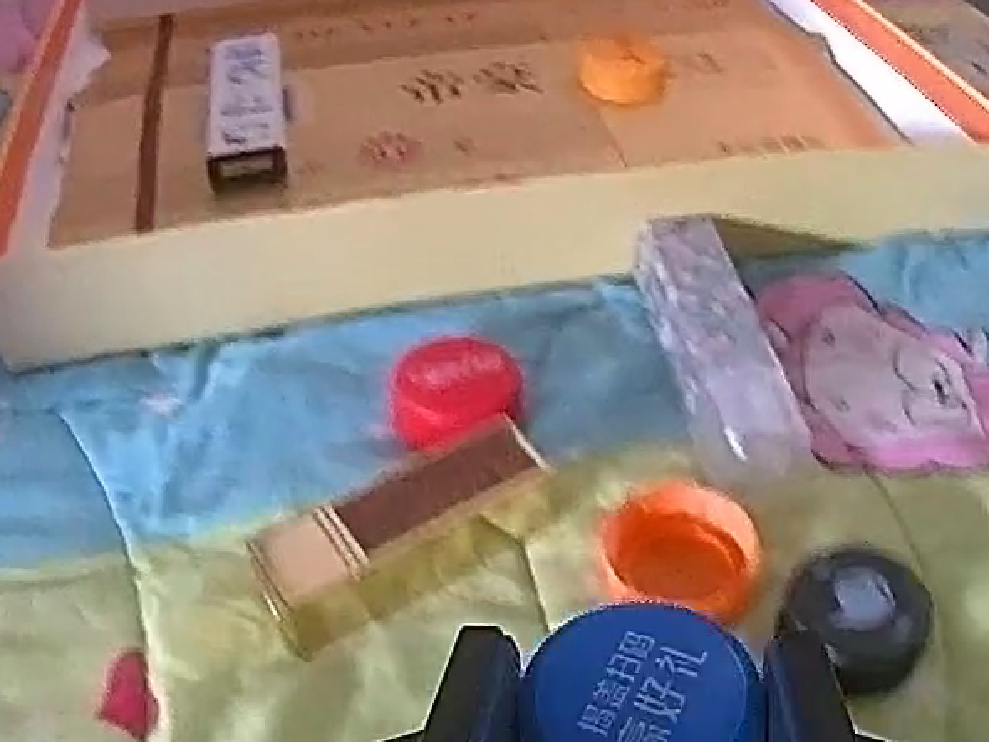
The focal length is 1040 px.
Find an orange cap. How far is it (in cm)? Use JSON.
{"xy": [622, 66], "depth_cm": 34.3}
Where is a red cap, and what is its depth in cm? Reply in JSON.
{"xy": [458, 391], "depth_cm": 22.6}
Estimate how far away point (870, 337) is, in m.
0.270
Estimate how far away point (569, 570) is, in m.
0.208
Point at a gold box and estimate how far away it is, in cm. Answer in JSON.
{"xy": [398, 551], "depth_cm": 18.7}
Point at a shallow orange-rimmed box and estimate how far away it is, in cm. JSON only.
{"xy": [500, 263], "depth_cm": 26.2}
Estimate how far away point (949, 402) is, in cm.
25.6
